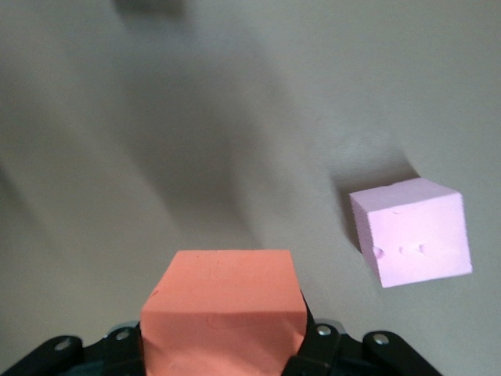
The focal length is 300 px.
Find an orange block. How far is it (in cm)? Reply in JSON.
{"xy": [225, 311], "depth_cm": 11.1}
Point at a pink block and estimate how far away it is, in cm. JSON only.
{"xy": [411, 227], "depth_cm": 20.9}
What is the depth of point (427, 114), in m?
0.24
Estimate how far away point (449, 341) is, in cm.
28.5
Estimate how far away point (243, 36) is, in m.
0.25
